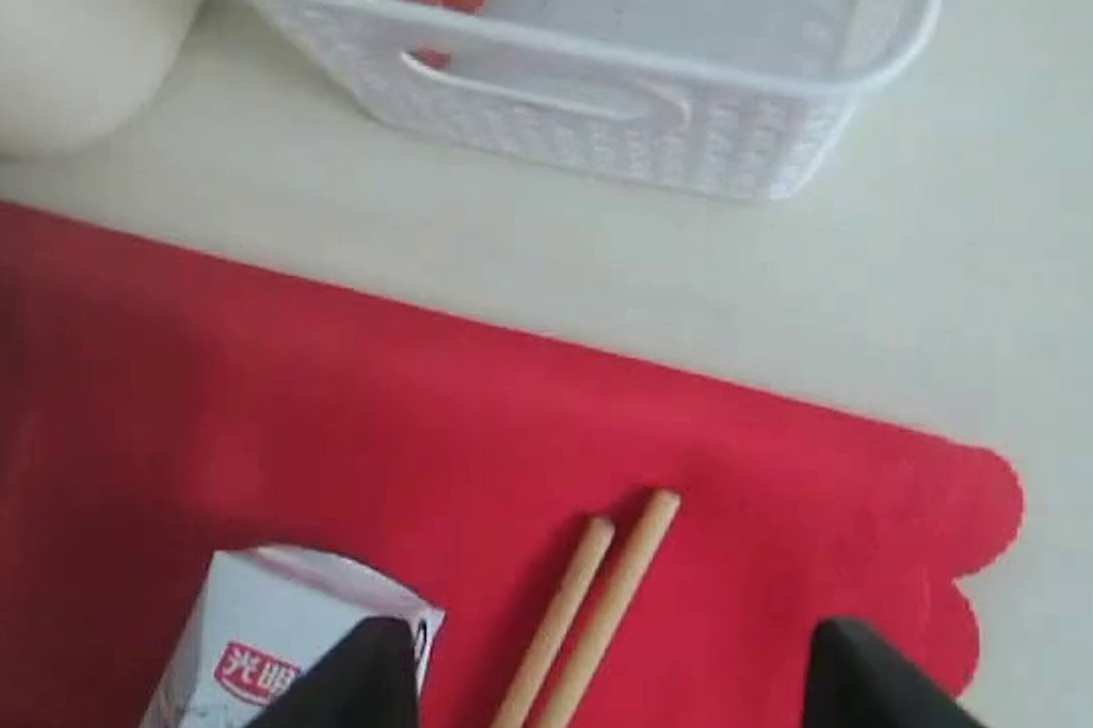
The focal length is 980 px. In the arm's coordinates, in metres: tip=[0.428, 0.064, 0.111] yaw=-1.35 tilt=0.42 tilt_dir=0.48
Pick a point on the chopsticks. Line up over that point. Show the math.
Chopsticks: pixel (561, 695)
Spot straight below the gripper: (659, 578)
Offset right in the image ≈ -0.023 m
Offset up in the image ≈ -0.028 m
Image right, in the arm's axes = (cos(yaw), sin(yaw)) = (cos(-1.35), sin(-1.35)) = (0.219, -0.976)
Image up, in the arm's axes = (-sin(yaw), cos(yaw)) = (0.976, 0.219)
Move = offset right × image right + offset up × image up = -0.023 × (0.219, -0.976) + (-0.028) × (0.976, 0.219) = (-0.032, 0.016) m
Goal = tip + move = (0.428, 0.064) + (-0.032, 0.016) = (0.396, 0.080) m
Distance to move = √((-0.032)² + 0.016²) = 0.036 m
Lined up to begin with (within 0.02 m)? 0.036 ≥ 0.02, so no
